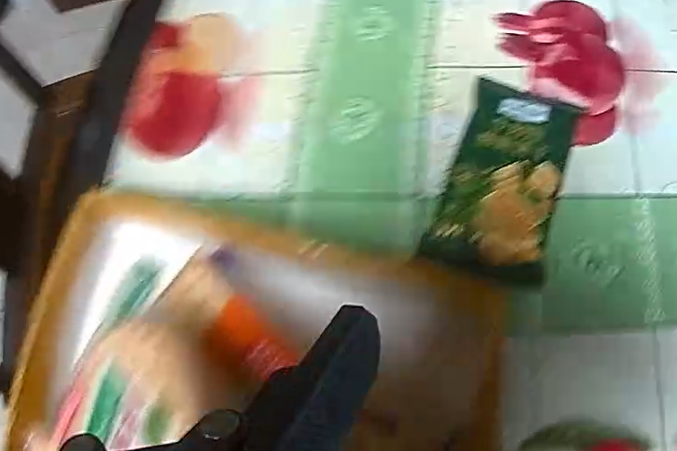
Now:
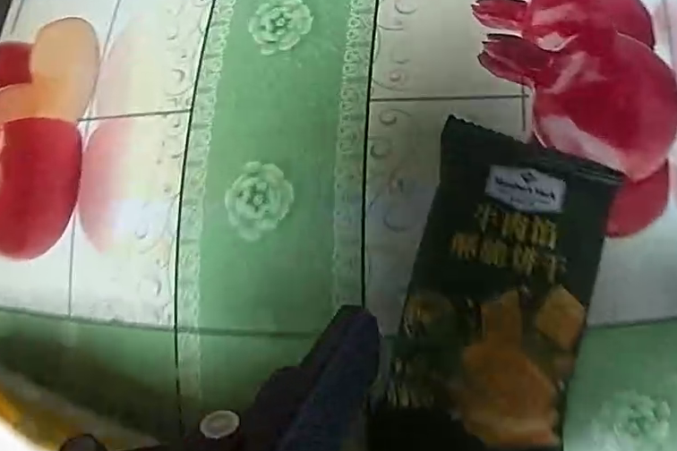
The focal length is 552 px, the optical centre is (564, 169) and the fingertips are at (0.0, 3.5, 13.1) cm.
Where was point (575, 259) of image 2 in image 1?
[553, 149]
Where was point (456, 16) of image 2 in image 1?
[485, 23]
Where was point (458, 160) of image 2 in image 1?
[482, 98]
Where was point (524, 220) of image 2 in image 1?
[521, 127]
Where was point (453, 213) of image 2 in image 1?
[479, 124]
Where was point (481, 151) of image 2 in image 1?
[497, 93]
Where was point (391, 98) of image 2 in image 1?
[444, 66]
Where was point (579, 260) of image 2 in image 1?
[556, 151]
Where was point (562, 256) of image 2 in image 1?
[546, 147]
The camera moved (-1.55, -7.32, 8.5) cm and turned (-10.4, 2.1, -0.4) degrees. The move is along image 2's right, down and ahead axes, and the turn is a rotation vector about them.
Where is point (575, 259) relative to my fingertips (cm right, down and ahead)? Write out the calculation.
Match in image 1: (553, 149)
Lens distortion: small
Corrected for the turn = (553, 149) rotated by (10.4, -2.1, 0.4) degrees = (533, 47)
Disparity in y = 47 - 259 = -212 px
Pixels from centre = 47 - 169 = -122 px
Depth = (focal length × move down - pixels from centre × move ahead) / disparity = (552 × (-7.32) - (-122) × 8.5) / (-212) = (-4040.64 - (-1037)) / (-212) = -3003.64 / (-212) = 14.2 cm
Right of the camera = (x - centre x) × depth / focal length = (575 - 564) × 14.2 / 552 = 0.3 cm
Down from the camera = (y - centre y) × depth / focal length = (259 - 169) × 14.2 / 552 = 2.3 cm
From the fingertips = (right, down, depth) - fingertips = (0.3, 2.3, 14.2) - (0.0, 3.5, 13.1) = (0.3, -1.2, 1.1) cm
Between the fingers? maybe
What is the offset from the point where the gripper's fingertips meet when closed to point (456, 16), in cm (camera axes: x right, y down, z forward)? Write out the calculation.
Match in image 1: (485, 23)
Lens distortion: small
Corrected for the turn = (485, 23) rotated by (10.4, -2.1, 0.4) degrees = (459, -93)
Disparity in y = -93 - 16 = -109 px
Pixels from centre = -93 - 169 = -262 px
Depth = (focal length × move down - pixels from centre × move ahead) / disparity = (552 × (-7.32) - (-262) × 8.5) / (-109) = (-4040.64 - (-2227)) / (-109) = -1813.64 / (-109) = 16.6 cm
Right of the camera ≈ -3.4 cm
Down from the camera ≈ -4.8 cm
From the fingertips = (right, down, depth) - fingertips = (-3.4, -4.8, 16.6) - (0.0, 3.5, 13.1) = (-3.4, -8.3, 3.5) cm
Between the fingers? no
